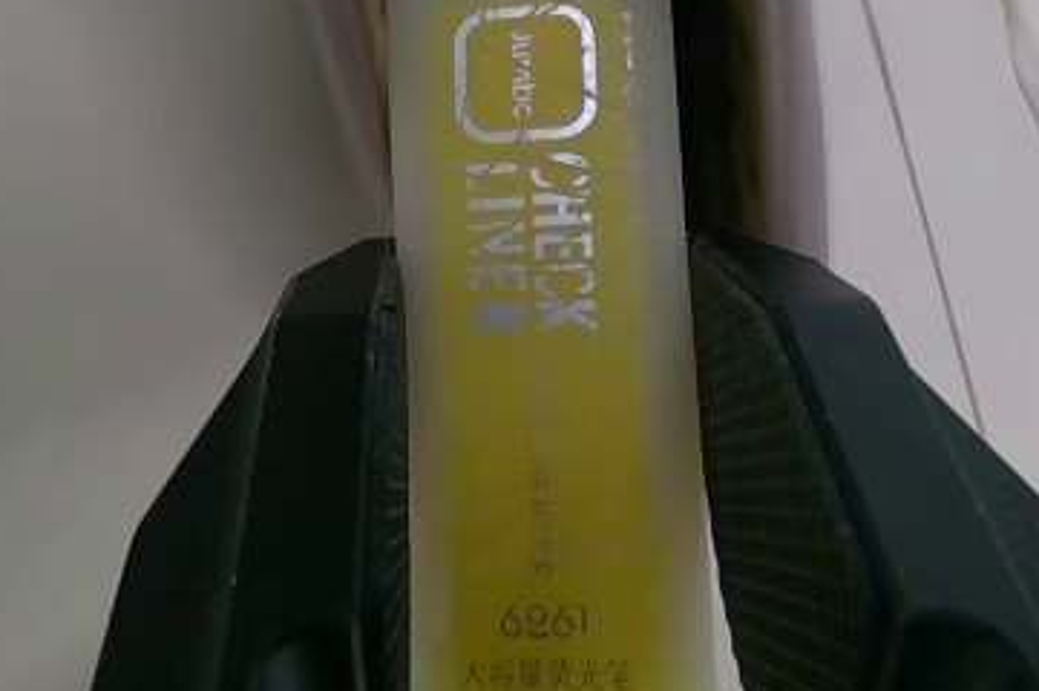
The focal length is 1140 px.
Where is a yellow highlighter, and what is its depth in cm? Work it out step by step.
Location: (562, 617)
Endpoints: (398, 219), (680, 209)
Size in the image = √((680 - 398)² + (219 - 209)²) = 282 px
Actual size ≈ 2.3 cm
Distance = focal length × actual size / size in the image = 1140 × 2.3 / 282 = 9.3 cm
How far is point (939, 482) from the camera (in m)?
0.064
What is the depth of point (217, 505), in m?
0.065
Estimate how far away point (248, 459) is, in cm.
6.8
